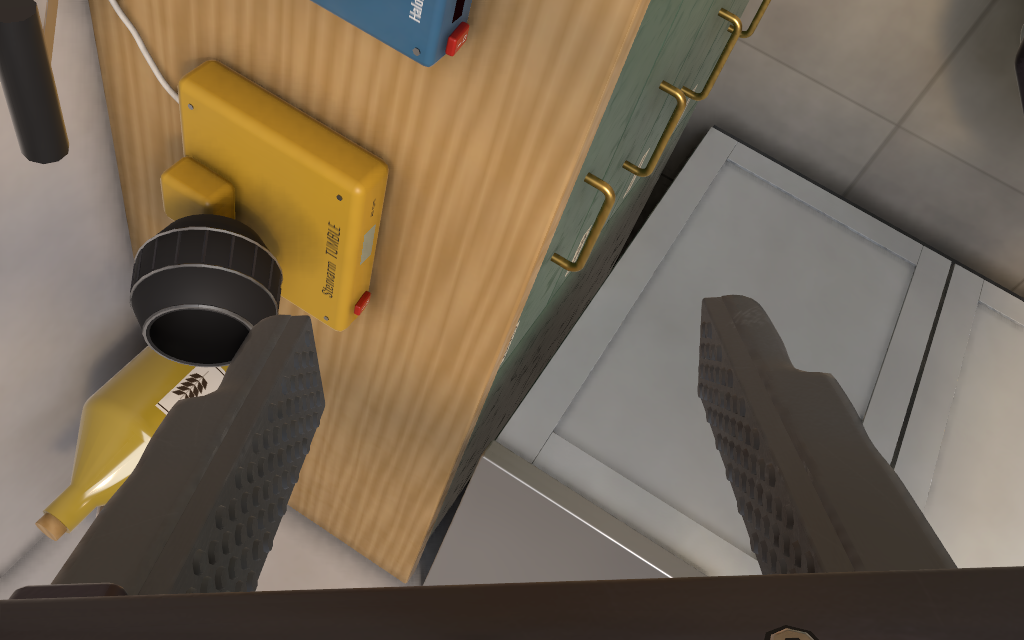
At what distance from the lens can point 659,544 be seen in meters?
1.019

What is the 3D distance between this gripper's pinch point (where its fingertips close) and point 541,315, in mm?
974

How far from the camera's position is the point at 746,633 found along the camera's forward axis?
70 millimetres

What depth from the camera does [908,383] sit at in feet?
4.134

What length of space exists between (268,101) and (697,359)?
2.245 ft

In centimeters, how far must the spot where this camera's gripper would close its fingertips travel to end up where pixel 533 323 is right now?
94.6

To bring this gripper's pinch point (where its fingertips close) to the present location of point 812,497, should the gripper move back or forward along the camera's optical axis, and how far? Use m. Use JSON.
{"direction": "back", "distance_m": 0.059}

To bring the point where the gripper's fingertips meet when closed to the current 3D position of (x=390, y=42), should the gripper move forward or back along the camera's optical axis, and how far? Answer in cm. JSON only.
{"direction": "forward", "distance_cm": 44.3}

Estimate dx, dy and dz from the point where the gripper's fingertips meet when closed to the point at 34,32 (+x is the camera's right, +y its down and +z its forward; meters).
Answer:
(-0.223, -0.141, 0.247)

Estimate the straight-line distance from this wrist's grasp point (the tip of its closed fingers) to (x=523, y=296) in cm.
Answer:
63.9

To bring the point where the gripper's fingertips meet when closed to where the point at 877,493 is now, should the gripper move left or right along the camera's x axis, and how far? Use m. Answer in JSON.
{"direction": "right", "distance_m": 0.044}

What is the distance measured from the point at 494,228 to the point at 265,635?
2.263 feet

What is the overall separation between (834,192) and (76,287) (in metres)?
1.237

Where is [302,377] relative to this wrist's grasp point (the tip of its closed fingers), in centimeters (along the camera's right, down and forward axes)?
(-3.5, 0.4, -1.3)

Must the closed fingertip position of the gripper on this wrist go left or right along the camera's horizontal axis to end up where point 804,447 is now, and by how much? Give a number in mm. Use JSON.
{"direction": "right", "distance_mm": 39}

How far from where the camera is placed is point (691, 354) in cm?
120.4

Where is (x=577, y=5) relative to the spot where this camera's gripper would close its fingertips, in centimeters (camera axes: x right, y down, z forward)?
(4.4, -21.2, 41.0)

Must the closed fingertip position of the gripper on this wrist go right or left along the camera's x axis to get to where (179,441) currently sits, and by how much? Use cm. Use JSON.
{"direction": "left", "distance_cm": 4.6}

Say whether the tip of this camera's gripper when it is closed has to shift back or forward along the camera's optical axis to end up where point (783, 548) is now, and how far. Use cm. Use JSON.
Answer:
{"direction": "back", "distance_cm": 5.7}

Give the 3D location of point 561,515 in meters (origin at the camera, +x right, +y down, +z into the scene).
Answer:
(0.058, 0.228, 1.018)
